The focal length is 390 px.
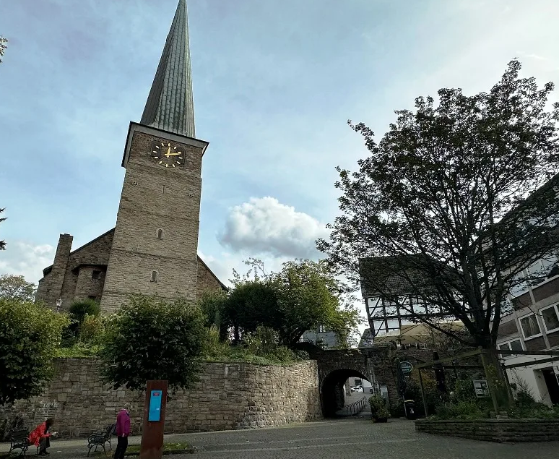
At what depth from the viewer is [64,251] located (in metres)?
30.4

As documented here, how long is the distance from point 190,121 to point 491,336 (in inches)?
1320

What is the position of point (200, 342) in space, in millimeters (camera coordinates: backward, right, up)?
(-12353, -2535, -3585)

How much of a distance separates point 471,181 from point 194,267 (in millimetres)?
23826

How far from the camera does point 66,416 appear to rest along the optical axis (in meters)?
14.7

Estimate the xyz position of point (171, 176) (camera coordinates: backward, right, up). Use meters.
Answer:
(-34.28, -9.74, 4.75)

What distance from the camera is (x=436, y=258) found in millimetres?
13175

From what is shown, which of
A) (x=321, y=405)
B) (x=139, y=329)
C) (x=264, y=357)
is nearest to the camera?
(x=139, y=329)

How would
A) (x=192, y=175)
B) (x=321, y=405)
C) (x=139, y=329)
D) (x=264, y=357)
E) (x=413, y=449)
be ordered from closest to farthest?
(x=413, y=449)
(x=139, y=329)
(x=264, y=357)
(x=321, y=405)
(x=192, y=175)

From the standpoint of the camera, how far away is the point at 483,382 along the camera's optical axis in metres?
17.5

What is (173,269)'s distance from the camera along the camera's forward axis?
30674 millimetres

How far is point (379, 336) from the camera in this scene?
30.2 meters

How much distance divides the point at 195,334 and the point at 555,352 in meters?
10.2

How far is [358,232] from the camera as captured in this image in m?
14.1

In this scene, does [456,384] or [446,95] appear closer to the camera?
[446,95]

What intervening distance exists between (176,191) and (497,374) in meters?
28.5

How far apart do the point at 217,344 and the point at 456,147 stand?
14.6 meters

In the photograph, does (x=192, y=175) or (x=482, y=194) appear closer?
(x=482, y=194)

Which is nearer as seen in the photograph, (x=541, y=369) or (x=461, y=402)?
(x=461, y=402)

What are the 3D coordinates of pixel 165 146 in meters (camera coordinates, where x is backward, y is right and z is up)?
(-35.28, -10.65, 7.72)

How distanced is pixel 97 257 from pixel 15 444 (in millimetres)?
23441

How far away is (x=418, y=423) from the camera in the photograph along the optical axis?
13.3 meters

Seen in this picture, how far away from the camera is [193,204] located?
34.0 m
